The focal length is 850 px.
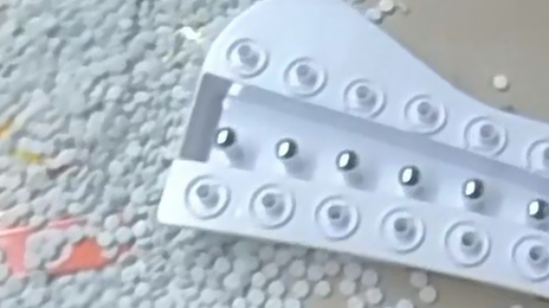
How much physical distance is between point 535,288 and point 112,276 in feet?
0.60

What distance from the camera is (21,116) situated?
1.349 ft

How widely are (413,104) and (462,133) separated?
0.95 inches

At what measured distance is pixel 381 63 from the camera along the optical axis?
0.37 meters

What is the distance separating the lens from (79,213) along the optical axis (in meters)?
0.39

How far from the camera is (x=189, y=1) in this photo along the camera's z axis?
1.386 ft

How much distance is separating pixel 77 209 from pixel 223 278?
73mm

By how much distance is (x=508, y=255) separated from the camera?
0.34 meters

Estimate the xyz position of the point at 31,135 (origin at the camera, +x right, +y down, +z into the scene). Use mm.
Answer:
(-111, -9, 405)

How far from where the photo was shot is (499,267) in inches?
13.32

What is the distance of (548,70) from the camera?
1.309 feet

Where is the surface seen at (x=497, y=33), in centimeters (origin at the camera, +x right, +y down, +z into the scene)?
(11.0, -5.9, 40.7)

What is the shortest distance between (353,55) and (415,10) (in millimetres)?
57

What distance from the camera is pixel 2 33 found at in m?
0.43

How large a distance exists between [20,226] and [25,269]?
0.02 meters

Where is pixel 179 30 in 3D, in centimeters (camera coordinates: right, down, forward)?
(-4.6, -6.1, 42.0)

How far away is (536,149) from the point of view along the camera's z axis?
13.81 inches
